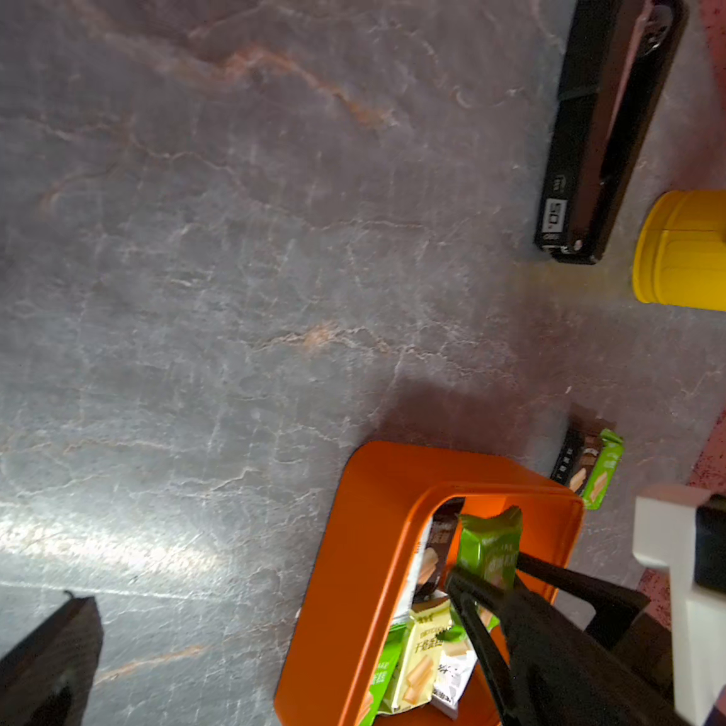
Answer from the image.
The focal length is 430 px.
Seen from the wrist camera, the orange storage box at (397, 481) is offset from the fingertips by five centimetres right.
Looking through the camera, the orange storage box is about twenty-two centimetres away.
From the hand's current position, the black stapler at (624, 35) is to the right.
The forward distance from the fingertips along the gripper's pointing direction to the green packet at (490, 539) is twelve centimetres.
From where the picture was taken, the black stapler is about twenty-four centimetres away.
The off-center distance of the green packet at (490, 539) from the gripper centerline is eleven centimetres right.
